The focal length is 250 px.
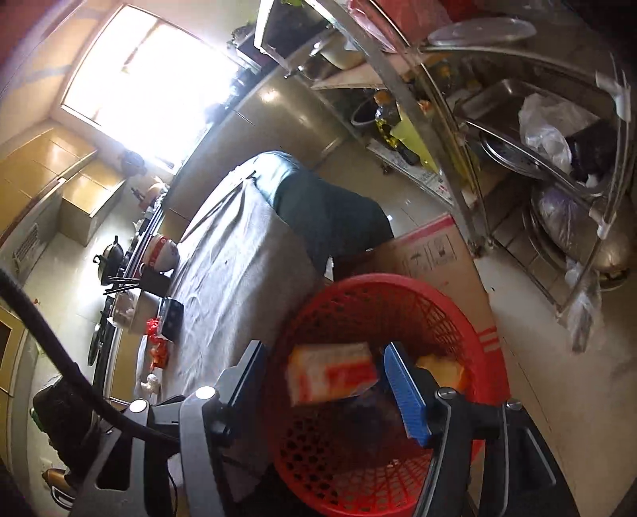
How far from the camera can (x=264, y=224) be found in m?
0.29

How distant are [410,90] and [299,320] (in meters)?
0.43

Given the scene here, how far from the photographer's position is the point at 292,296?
0.26m

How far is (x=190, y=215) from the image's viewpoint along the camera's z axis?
64.02 inches

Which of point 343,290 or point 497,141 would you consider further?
point 497,141

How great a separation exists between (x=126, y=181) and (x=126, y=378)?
1951 mm

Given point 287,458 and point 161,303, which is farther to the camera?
point 161,303

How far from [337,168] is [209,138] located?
2.916 feet

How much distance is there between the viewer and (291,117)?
1315 millimetres

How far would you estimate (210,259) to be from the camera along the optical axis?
44.0 cm

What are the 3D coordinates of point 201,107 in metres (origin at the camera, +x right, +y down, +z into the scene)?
(-0.838, -1.193, 1.225)

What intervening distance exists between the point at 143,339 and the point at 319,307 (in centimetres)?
90.0

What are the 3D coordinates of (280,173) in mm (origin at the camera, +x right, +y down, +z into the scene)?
(-68, -173, 364)

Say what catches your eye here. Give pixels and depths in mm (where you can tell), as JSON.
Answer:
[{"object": "orange-and-red carton", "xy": [333, 372]}, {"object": "red mesh trash basket", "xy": [402, 294]}, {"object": "blue box", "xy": [172, 314], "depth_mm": 432}, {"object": "orange peel", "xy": [440, 368]}, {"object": "metal shelf rack", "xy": [538, 119]}, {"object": "cardboard box", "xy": [434, 255], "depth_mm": 342}]

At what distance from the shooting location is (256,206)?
0.33 m

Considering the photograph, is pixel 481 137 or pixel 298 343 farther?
pixel 481 137

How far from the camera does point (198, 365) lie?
0.30 meters

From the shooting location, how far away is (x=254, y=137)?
1.36 meters
